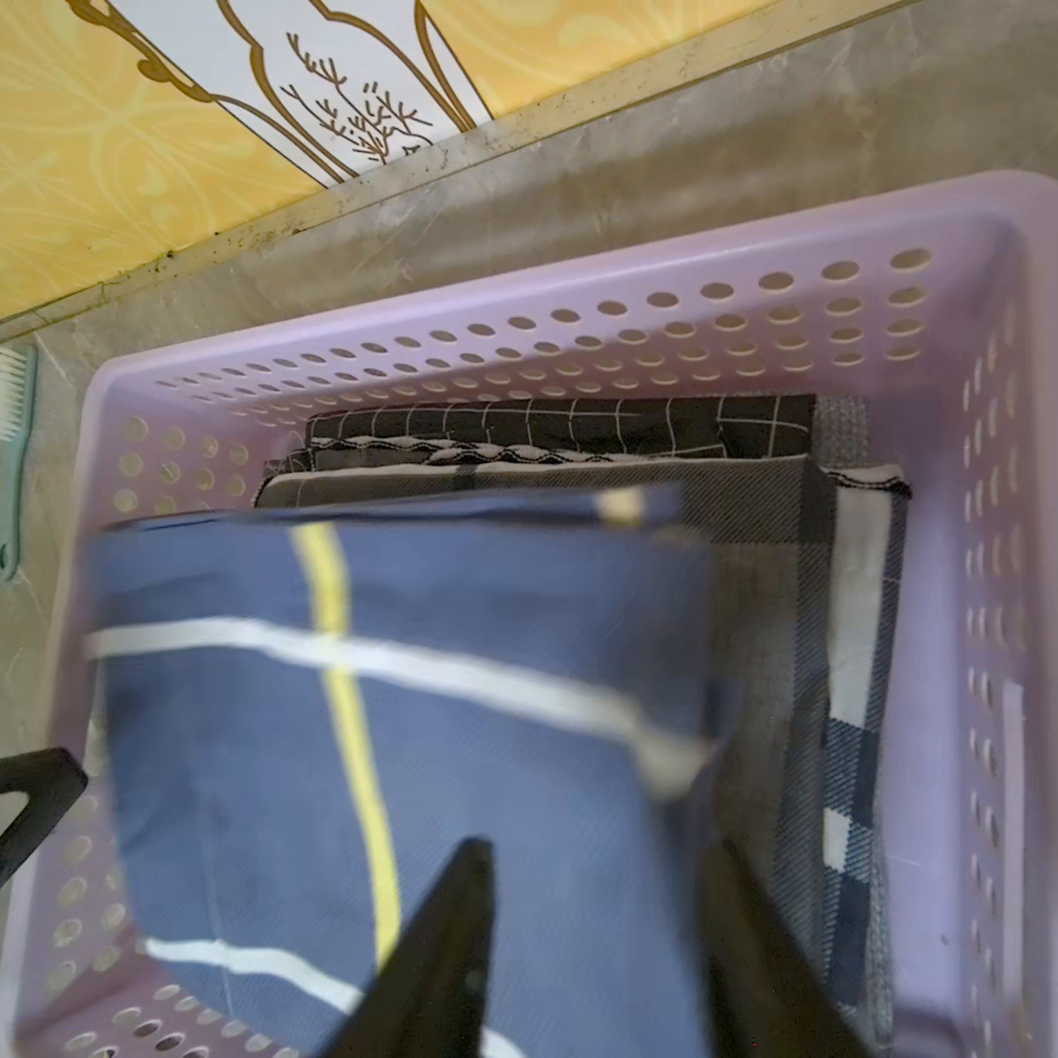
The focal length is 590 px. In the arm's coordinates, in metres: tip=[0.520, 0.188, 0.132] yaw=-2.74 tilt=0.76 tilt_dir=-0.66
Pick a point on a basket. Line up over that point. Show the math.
Basket: pixel (929, 299)
Spot straight below the gripper: (737, 752)
Error right in the picture ~ 0.063 m
Error up in the picture ~ 0.112 m
Picture right, in the arm's axes = (cos(yaw), sin(yaw)) = (cos(-2.74), sin(-2.74)) = (-0.920, -0.391)
Picture up, in the arm's axes = (-sin(yaw), cos(yaw)) = (0.391, -0.920)
Move = error right * picture right + error up * picture up = 0.063 * (-0.920, -0.391) + 0.112 * (0.391, -0.920) = (-0.014, -0.128) m
New position = tip + move = (0.520, 0.188) + (-0.014, -0.128) = (0.506, 0.060) m
Length of the move = sqrt((-0.014)**2 + (-0.128)**2) = 0.129 m
Lined up before moving (within 0.02 m)? 0.129 >= 0.02, so no
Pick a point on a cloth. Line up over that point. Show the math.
Cloth: pixel (383, 681)
Spot straight below the gripper: (737, 752)
Error right in the picture ~ -0.079 m
Error up in the picture ~ 0.024 m
Picture right, in the arm's axes = (cos(yaw), sin(yaw)) = (cos(-2.74), sin(-2.74)) = (-0.920, -0.391)
Picture up, in the arm's axes = (-sin(yaw), cos(yaw)) = (0.391, -0.920)
Move = error right * picture right + error up * picture up = -0.079 * (-0.920, -0.391) + 0.024 * (0.391, -0.920) = (0.082, 0.009) m
New position = tip + move = (0.520, 0.188) + (0.082, 0.009) = (0.602, 0.197) m
Length of the move = sqrt(0.082**2 + 0.009**2) = 0.082 m
Lined up before moving (within 0.02 m)? 0.082 >= 0.02, so no
